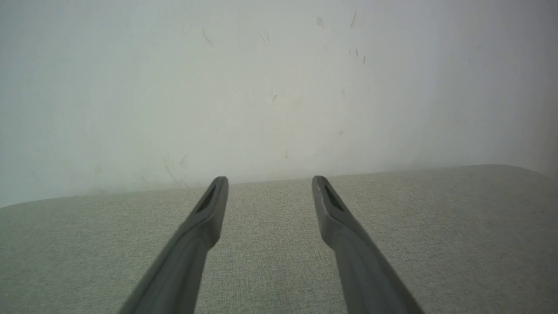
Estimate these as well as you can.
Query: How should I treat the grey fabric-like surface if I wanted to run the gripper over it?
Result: Keep the contact light so the fingertips don't snag or scrape it.
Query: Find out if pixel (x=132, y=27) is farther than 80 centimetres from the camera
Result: Nope
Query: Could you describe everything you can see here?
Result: Two dark gripper fingers reach in from the bottom, spread apart with nothing between them. Beyond them is a plain, grey, finely textured surface, and behind that a pale wall with scattered scuffs and marks. No loose objects are in view.
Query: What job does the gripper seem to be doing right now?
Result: None that's clear; it's open and holding nothing.
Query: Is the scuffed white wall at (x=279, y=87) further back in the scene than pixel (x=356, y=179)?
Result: Yep
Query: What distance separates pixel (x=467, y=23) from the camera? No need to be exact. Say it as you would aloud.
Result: Forty-one centimetres
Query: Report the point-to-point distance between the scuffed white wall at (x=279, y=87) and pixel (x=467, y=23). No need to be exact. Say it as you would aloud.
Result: Forty-one centimetres
